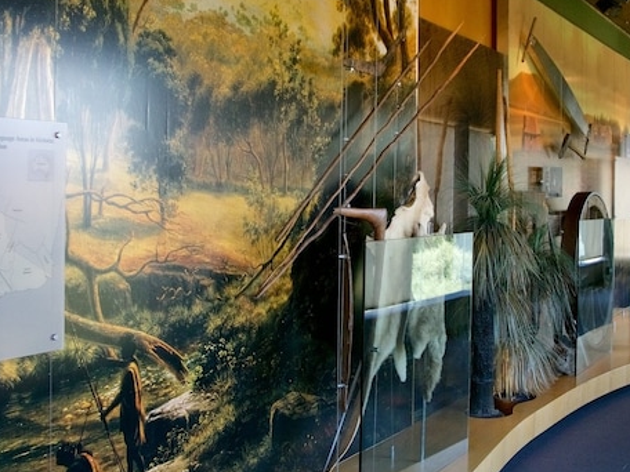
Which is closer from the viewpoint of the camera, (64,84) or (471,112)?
(64,84)

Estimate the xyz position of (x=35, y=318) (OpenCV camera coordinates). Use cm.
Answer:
(-90, 27, 295)

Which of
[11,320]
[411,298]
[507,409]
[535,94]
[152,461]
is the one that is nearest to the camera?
[11,320]

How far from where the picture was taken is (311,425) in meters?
4.49

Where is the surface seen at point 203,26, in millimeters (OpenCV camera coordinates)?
(-451, -862, 3683)

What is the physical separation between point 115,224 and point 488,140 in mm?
3978

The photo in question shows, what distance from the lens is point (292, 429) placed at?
4.34m

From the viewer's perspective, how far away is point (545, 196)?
8.08m

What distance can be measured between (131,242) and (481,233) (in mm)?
2960

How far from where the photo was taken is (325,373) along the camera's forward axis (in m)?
4.60

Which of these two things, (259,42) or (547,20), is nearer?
(259,42)

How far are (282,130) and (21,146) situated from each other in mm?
1552

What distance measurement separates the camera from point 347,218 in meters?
4.60

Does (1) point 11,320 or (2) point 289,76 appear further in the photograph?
(2) point 289,76

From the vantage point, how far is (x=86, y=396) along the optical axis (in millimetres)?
3171

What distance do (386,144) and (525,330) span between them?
1916 millimetres

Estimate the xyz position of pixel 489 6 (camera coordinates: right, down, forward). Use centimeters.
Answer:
(138, -181, 682)

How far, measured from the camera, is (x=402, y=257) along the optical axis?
13.3ft

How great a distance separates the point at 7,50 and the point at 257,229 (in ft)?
4.89

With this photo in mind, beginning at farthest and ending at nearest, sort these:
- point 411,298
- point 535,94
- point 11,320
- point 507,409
point 535,94 → point 507,409 → point 411,298 → point 11,320

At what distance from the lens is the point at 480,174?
6.35 m

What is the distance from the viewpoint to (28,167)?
289 centimetres

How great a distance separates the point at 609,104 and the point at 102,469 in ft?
28.7
